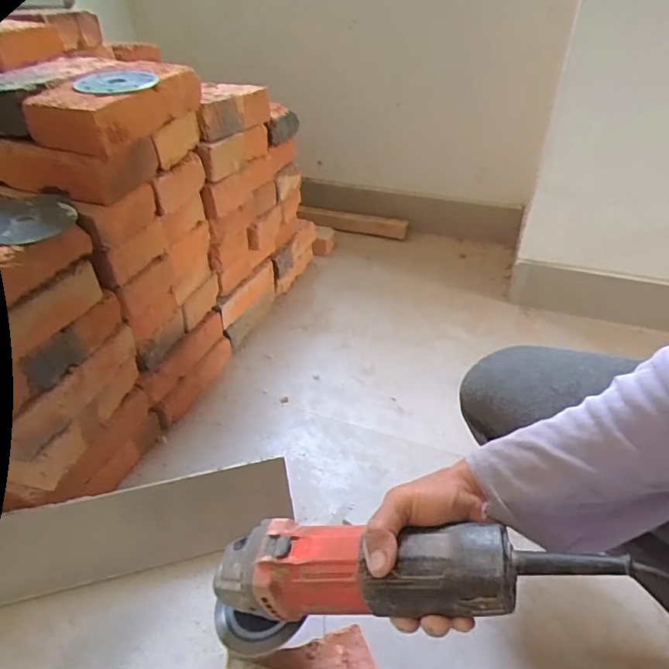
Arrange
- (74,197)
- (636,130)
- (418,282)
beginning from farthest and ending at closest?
(418,282) → (636,130) → (74,197)

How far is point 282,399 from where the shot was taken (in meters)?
0.767

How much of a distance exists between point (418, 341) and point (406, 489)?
56.2 centimetres

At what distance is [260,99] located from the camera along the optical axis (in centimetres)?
73.5

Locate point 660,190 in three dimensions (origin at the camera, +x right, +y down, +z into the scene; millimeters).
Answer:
(530, -233, 813)

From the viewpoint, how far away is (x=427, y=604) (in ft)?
1.121

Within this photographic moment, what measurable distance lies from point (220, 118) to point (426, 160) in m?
0.703

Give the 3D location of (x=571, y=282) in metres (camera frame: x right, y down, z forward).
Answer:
(0.444, -0.098, 0.940)

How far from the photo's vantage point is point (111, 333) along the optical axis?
575 mm

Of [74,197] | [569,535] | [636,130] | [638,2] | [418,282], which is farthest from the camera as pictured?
[418,282]

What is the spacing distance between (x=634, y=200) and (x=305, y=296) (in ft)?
1.952

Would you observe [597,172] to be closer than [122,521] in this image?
No

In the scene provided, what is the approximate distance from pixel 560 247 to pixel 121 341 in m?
0.749

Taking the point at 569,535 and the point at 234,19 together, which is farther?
the point at 234,19

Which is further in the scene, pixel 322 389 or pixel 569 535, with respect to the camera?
pixel 322 389

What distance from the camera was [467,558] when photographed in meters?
0.335

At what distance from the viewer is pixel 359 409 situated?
76.5cm

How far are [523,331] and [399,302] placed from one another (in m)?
0.242

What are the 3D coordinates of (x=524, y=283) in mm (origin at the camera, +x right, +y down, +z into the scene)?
(369, -98, 972)

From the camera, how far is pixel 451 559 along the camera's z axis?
1.106 feet

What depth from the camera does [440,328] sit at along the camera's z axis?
936mm

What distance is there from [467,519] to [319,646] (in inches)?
8.03

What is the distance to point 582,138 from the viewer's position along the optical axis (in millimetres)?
771
